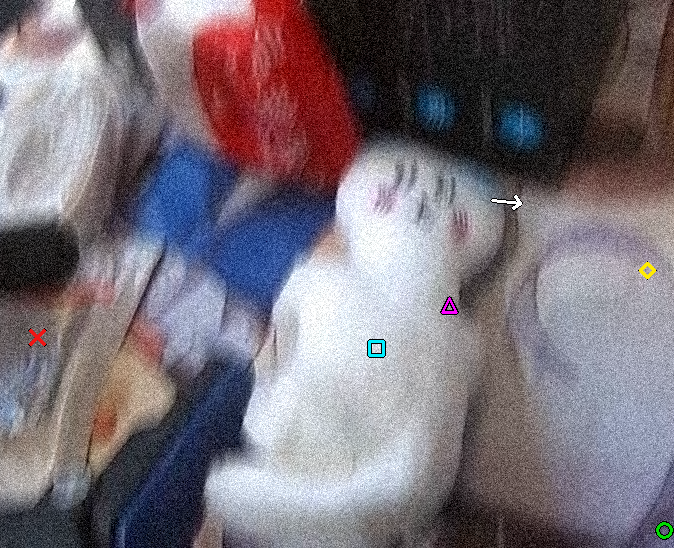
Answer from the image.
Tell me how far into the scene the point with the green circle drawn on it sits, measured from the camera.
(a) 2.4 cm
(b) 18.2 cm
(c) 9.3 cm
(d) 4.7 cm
(c) 9.3 cm

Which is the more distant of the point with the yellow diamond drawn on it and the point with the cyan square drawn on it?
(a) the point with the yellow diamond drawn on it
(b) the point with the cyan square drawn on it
(a) the point with the yellow diamond drawn on it

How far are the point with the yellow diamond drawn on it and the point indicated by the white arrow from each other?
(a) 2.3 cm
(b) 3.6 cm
(b) 3.6 cm

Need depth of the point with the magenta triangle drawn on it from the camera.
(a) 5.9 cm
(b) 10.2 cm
(b) 10.2 cm

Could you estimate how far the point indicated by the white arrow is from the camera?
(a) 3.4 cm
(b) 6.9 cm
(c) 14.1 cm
(c) 14.1 cm

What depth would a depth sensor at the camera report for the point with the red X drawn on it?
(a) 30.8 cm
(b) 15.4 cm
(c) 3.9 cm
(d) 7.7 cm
(b) 15.4 cm

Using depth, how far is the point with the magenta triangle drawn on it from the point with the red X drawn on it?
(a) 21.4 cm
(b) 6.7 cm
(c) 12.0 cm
(c) 12.0 cm

